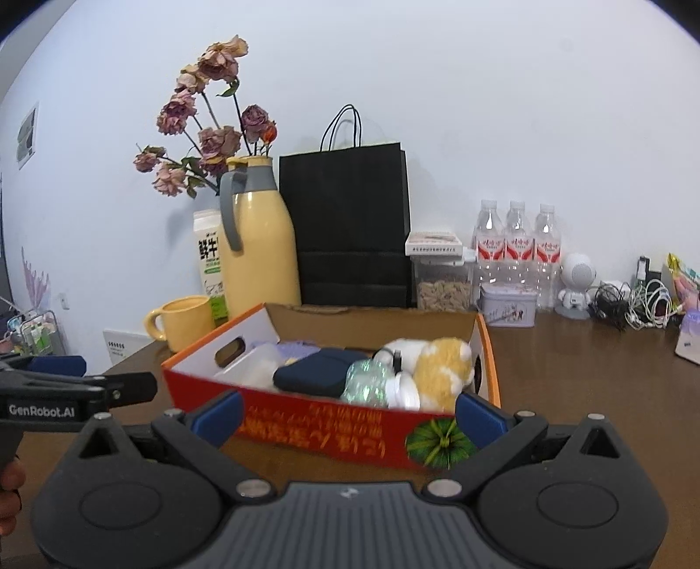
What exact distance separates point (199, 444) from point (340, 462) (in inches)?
8.68

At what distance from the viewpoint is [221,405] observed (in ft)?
0.352

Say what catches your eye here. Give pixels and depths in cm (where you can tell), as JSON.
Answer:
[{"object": "clear greenish bottle", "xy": [370, 383]}, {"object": "tin", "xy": [508, 304], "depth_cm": 52.5}, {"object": "yellow-and-white plush toy", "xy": [442, 363], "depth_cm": 31.4}, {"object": "navy pouch", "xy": [313, 374], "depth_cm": 31.0}]

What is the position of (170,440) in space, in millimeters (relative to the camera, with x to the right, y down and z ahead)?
(-45, 31, 68)

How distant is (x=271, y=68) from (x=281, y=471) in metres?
0.819

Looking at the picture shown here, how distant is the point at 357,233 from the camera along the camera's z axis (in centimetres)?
58.3

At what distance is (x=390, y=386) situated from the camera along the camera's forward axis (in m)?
0.277

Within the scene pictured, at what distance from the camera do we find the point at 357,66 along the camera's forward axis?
0.559 meters

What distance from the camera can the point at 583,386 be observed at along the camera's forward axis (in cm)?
33.1

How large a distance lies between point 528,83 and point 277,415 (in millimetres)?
752

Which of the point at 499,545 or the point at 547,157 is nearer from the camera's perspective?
the point at 499,545

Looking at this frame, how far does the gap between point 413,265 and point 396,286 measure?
5.2cm

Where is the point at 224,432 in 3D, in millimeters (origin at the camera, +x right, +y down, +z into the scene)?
(-46, 42, 107)

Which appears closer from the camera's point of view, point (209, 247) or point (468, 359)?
point (468, 359)

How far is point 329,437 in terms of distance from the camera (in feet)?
0.841

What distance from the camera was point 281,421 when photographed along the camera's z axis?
0.871 ft

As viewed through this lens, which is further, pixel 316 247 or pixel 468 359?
pixel 316 247

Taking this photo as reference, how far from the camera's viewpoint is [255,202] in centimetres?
48.4
